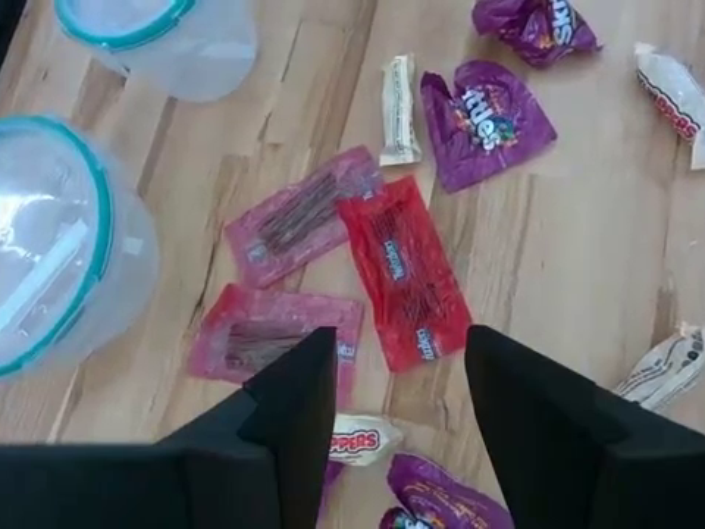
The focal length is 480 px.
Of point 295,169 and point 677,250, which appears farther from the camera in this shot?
point 295,169

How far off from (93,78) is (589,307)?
42.0 centimetres

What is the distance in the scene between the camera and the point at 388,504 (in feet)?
0.885

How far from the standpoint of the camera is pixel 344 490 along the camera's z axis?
0.278 meters

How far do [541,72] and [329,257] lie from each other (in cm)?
18.2

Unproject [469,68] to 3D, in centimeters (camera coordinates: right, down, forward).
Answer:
(7.7, -12.9, 31.1)

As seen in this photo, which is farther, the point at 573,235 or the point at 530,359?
the point at 573,235

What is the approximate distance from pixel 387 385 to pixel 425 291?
6.1 cm

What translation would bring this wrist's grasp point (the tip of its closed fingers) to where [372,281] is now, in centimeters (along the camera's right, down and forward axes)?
(0.0, -1.0, 18.6)

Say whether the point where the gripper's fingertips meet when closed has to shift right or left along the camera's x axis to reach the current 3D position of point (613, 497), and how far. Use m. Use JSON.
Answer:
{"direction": "right", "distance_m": 0.018}

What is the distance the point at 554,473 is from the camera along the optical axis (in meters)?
0.068

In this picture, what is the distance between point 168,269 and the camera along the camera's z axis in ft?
1.123

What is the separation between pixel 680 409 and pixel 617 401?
0.748 ft

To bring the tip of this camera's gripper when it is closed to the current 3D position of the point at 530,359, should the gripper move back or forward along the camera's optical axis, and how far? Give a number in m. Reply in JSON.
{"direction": "back", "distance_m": 0.024}

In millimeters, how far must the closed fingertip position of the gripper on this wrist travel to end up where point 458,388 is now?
179

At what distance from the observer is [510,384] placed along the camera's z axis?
81 mm

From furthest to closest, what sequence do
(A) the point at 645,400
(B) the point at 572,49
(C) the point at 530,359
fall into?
1. (B) the point at 572,49
2. (A) the point at 645,400
3. (C) the point at 530,359

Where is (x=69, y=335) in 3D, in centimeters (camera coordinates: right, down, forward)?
(-16.3, 4.1, 27.5)

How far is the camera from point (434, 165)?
1.014 feet

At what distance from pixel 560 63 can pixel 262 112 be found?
0.677 feet

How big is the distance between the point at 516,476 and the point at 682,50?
0.316 meters

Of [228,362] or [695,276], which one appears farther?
[228,362]

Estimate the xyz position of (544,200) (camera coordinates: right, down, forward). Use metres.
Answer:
(0.116, -0.039, 0.286)

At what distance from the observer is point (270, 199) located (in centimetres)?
33.2

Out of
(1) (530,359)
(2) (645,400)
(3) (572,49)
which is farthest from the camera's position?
(3) (572,49)

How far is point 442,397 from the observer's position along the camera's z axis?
27.5 centimetres

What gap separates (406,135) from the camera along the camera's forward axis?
0.999 ft
